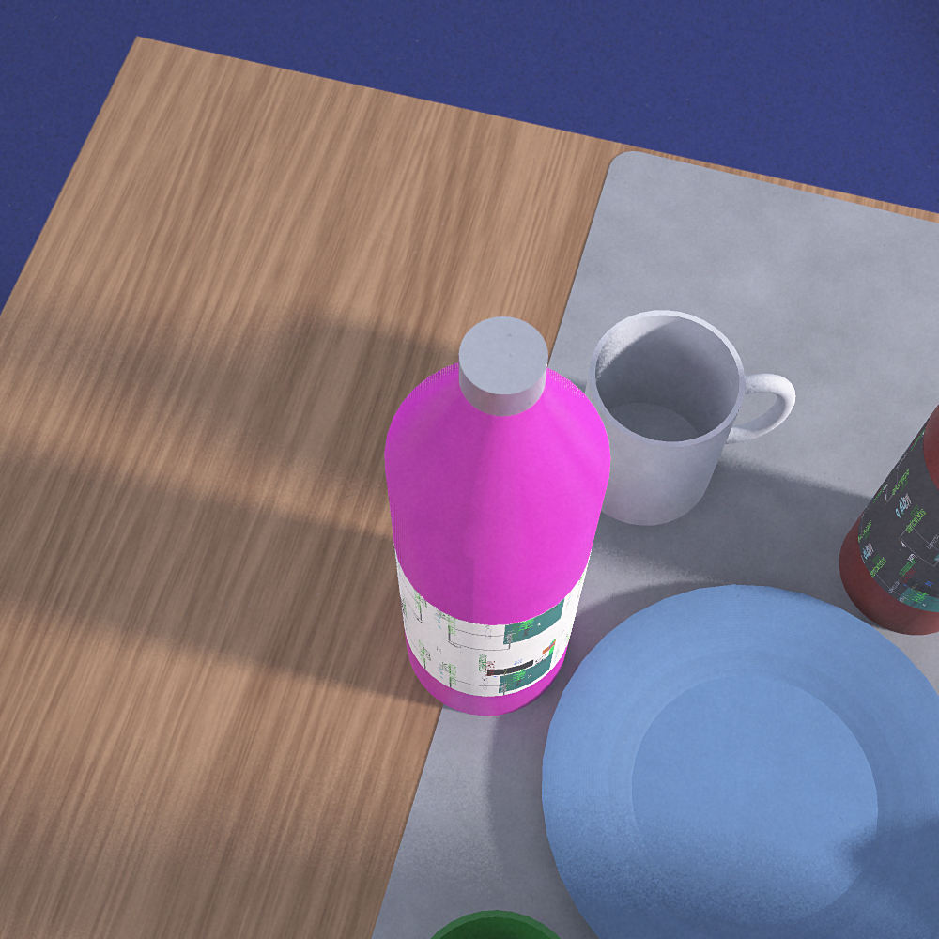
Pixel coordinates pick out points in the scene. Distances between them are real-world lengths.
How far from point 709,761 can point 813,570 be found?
12.7 cm

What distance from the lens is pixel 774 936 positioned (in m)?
0.66

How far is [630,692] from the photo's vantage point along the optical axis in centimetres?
70.8

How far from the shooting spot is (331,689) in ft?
2.36

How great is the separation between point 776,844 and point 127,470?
0.41 meters

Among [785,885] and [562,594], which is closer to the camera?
[562,594]

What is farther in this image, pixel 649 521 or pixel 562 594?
pixel 649 521

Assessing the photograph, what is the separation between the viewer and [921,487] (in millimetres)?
619

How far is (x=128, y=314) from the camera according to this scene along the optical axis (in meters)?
0.82

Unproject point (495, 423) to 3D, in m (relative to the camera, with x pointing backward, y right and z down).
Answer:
(-0.461, 0.009, -0.016)

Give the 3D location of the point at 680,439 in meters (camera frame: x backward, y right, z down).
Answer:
(-0.777, 0.123, -0.017)

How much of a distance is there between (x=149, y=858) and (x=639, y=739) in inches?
10.23

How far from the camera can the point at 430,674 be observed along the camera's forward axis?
0.68 m

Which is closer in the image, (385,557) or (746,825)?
(746,825)

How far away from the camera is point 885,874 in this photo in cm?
67.2

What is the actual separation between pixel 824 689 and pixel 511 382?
354 millimetres

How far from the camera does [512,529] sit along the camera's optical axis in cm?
49.2
